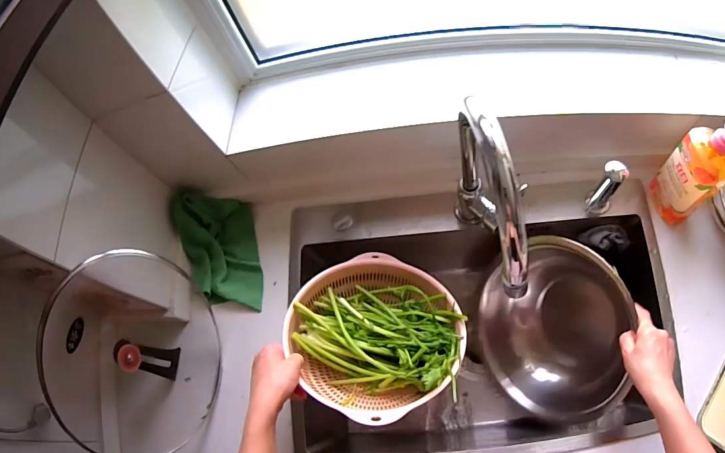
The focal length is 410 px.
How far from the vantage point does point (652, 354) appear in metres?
0.41

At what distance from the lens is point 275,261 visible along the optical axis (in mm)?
729

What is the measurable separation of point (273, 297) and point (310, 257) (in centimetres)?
9.7

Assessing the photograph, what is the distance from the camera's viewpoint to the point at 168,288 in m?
0.70

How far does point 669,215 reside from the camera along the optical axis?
549mm

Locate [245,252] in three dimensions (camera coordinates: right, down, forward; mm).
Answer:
(-225, 47, 759)

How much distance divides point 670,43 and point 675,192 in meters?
0.29

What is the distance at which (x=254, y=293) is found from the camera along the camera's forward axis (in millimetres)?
716

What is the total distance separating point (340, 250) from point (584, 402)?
0.50 metres

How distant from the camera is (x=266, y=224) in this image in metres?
0.76

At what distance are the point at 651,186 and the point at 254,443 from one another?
0.74 metres

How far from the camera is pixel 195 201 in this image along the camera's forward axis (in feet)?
2.42

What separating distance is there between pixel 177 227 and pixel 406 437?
1.992ft

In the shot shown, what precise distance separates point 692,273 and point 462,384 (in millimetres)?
495

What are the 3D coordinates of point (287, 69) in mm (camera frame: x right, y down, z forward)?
(-141, -271, 670)

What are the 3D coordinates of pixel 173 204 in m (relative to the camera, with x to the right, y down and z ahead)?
(-0.364, -0.044, 0.717)

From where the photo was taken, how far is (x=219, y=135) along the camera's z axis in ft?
2.14

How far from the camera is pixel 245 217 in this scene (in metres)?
0.78
